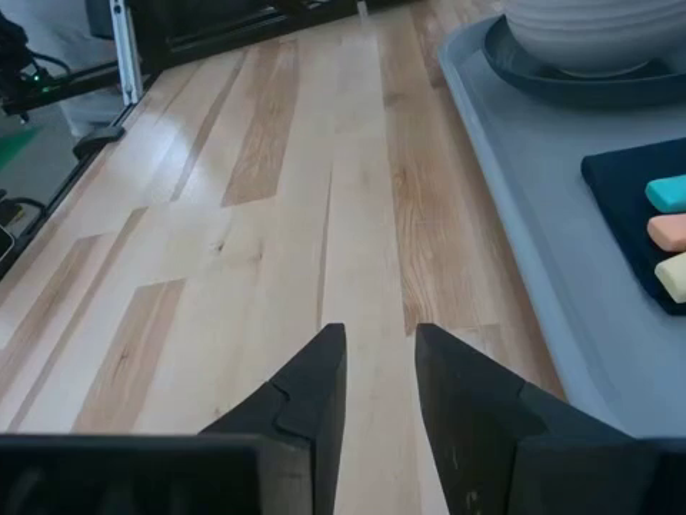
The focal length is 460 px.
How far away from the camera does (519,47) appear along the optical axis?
383mm

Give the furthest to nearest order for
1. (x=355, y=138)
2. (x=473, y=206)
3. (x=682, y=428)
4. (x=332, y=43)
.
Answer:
(x=332, y=43)
(x=355, y=138)
(x=473, y=206)
(x=682, y=428)

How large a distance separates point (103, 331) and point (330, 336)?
244 millimetres

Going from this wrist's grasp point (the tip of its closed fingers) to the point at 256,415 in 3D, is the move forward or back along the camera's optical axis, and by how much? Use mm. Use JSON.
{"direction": "back", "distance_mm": 46}

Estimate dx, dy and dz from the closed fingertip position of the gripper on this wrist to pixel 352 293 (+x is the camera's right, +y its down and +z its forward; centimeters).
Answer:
(-0.4, 0.1, 14.7)

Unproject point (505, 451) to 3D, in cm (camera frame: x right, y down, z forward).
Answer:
(2.2, 2.6, 6.3)

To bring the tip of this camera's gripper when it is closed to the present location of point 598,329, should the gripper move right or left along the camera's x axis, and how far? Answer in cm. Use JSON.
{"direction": "right", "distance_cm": 10.0}

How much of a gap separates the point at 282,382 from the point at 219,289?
0.741 ft

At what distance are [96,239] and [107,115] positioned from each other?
335 mm

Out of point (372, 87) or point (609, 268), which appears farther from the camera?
point (372, 87)

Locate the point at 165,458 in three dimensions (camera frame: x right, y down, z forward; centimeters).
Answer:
(-1.4, 1.5, 3.5)

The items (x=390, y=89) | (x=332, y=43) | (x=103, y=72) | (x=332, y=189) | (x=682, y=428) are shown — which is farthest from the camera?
(x=103, y=72)

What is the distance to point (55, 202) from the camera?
0.45 metres

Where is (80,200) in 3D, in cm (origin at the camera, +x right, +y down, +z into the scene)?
(-24.9, -5.4, 43.7)

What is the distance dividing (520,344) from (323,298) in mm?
106

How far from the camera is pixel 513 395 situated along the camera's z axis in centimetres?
7.0

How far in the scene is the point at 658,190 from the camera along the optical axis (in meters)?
0.23

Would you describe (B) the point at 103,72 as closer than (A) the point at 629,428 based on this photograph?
No

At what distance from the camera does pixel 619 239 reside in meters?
0.23

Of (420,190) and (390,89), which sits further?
(390,89)

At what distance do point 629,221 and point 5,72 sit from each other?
0.85 meters

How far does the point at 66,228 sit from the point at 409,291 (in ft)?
1.06

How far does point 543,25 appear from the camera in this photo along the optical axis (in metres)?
0.30

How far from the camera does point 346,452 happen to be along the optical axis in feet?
0.63

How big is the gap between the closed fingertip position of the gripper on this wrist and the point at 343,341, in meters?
0.02

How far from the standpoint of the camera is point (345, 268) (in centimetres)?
27.4

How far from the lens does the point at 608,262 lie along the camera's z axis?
22.4 centimetres
